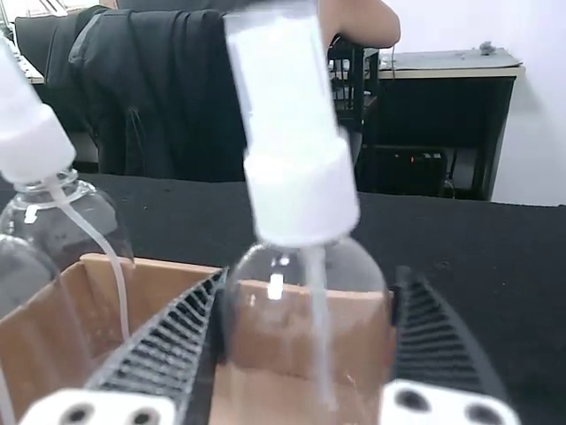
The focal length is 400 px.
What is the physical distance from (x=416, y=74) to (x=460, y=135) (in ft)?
1.048

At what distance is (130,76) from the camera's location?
58.4 cm

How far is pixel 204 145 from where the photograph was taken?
2.219 feet

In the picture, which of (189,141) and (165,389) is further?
(189,141)

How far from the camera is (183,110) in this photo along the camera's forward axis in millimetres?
623

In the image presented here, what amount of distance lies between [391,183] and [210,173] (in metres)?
1.172

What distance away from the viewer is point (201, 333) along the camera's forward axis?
0.318ft

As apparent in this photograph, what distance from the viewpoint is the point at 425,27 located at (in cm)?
161.3

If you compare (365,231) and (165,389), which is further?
(365,231)

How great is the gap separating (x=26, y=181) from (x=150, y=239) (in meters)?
0.173

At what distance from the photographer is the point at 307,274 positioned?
100 millimetres

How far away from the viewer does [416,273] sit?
0.788 feet

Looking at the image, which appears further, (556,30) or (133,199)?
(556,30)

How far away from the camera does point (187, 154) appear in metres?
0.671

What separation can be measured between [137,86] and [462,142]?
1.401m

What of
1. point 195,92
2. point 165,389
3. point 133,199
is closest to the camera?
point 165,389

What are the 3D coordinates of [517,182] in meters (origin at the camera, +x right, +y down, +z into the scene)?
(0.911, -0.095, 1.534)

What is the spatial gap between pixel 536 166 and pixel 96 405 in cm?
171.2

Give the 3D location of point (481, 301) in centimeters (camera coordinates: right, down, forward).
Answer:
(10.9, 5.0, 21.6)

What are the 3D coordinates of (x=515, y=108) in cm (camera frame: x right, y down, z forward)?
(85.3, -35.7, 145.1)

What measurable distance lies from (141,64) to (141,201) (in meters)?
0.329

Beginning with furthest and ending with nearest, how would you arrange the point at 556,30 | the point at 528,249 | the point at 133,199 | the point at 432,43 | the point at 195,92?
the point at 432,43 > the point at 556,30 > the point at 195,92 > the point at 133,199 > the point at 528,249

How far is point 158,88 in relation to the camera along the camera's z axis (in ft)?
1.954
